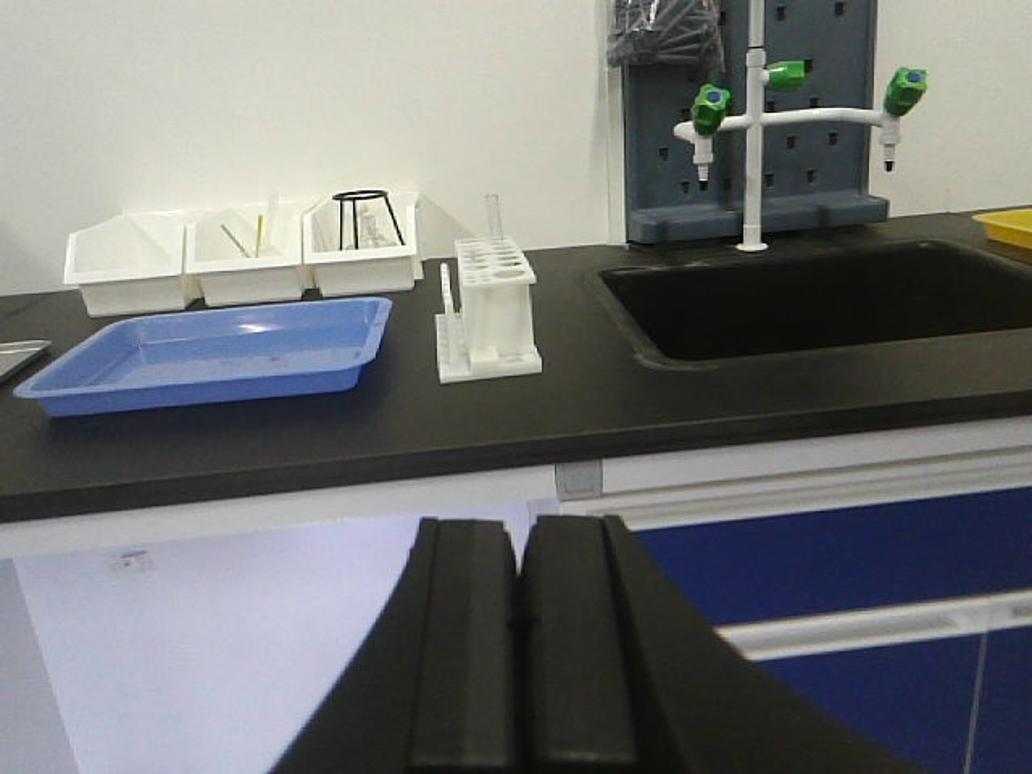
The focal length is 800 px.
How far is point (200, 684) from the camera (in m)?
1.120
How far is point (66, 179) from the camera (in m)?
1.259
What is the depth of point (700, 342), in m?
1.185
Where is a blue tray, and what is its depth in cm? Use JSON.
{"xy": [242, 353], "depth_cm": 91.5}
